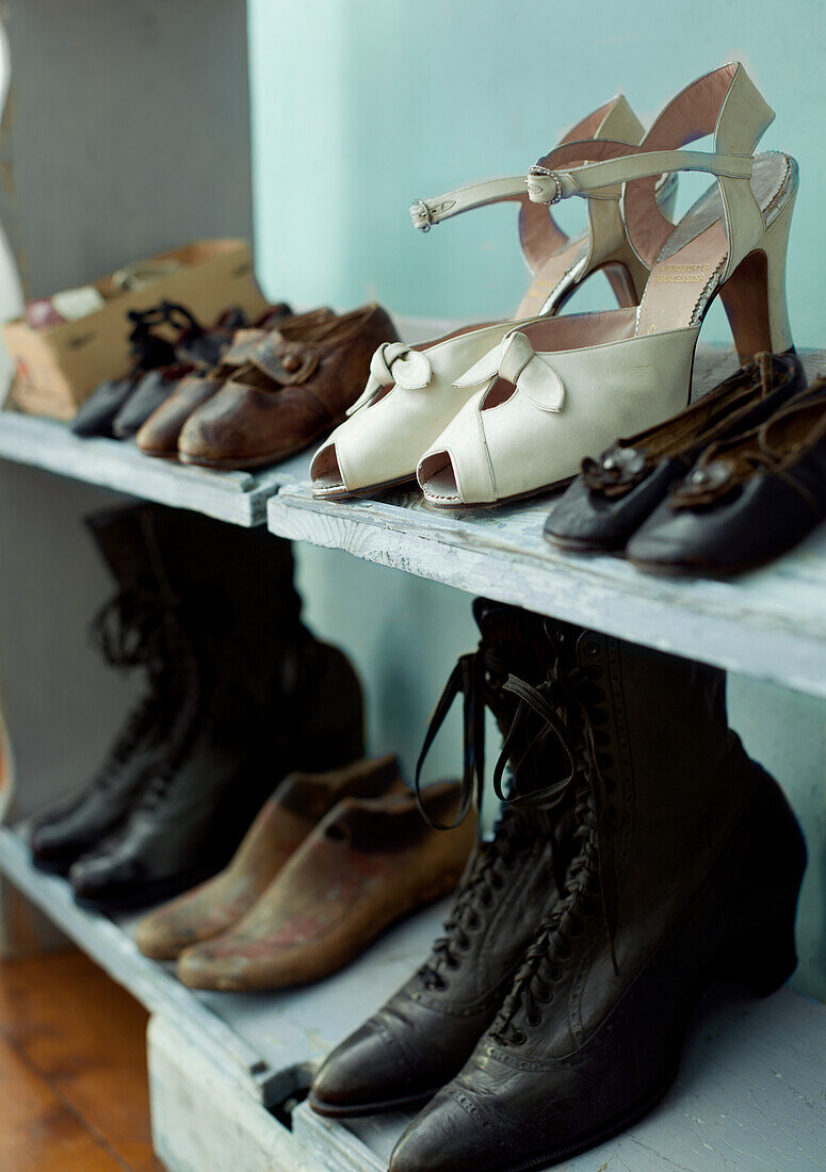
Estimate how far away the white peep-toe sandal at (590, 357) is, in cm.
71.7
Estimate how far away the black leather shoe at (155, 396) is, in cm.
110.1
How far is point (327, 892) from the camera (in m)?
1.10
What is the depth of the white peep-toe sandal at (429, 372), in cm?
78.4
